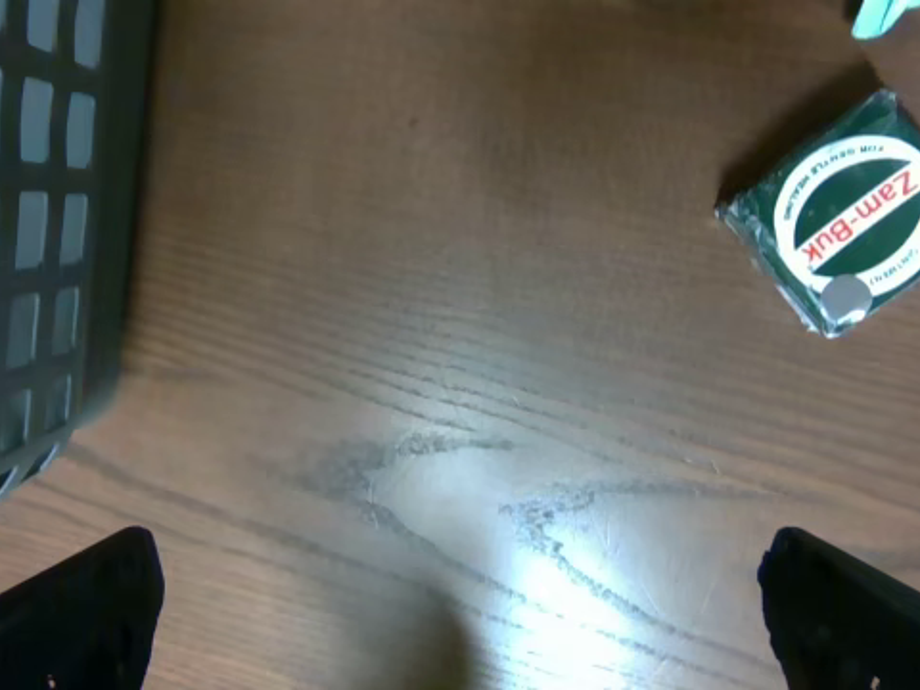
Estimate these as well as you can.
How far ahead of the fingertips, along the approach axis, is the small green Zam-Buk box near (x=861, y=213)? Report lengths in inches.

5.6 in.

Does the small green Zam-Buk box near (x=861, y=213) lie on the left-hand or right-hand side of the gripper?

Right.

